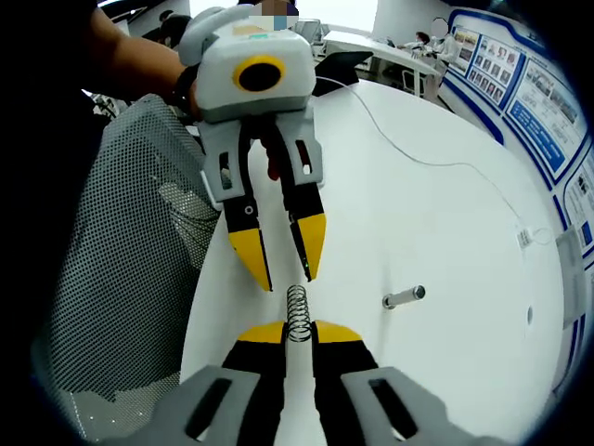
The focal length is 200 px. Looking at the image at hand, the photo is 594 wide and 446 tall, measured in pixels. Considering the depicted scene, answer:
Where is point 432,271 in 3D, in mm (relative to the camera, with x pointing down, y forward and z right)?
(51, 196, 160)

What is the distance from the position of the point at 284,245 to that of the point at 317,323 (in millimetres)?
110

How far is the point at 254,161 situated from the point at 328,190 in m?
0.113

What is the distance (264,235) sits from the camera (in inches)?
8.31

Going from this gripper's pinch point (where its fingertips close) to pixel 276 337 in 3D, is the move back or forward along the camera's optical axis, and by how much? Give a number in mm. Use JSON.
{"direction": "back", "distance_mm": 44}

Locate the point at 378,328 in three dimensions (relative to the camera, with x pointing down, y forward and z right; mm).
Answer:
(99, 168, 78)

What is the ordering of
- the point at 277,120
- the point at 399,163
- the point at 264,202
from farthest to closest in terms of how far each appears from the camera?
the point at 399,163
the point at 264,202
the point at 277,120

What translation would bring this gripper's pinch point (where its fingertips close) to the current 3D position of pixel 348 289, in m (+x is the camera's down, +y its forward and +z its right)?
(-0.002, 0.061, 0.044)

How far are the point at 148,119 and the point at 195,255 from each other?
16.8cm

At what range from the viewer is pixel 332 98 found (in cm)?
37.5

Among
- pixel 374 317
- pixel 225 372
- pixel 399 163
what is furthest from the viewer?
pixel 399 163

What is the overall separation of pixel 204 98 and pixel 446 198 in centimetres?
33.8

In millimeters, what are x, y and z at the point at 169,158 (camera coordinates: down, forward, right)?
(-77, 167, -141)

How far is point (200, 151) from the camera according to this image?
20.1cm

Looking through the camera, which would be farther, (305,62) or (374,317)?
(374,317)

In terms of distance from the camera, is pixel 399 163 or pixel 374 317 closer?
pixel 374 317

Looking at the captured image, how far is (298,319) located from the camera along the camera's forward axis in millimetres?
127

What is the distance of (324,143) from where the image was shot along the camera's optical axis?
0.944 feet

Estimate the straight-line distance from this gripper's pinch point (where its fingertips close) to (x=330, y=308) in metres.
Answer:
0.060

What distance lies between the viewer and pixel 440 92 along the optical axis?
2.291 meters

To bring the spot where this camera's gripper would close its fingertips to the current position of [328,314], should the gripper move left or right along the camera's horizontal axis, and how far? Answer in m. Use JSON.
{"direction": "right", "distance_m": 0.022}

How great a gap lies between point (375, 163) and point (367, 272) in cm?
17.2

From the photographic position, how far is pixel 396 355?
0.153 metres

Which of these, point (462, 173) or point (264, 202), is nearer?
point (264, 202)

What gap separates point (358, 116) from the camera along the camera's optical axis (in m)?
0.340

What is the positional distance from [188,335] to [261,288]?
9.5 cm

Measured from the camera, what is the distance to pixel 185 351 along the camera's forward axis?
14.7 cm
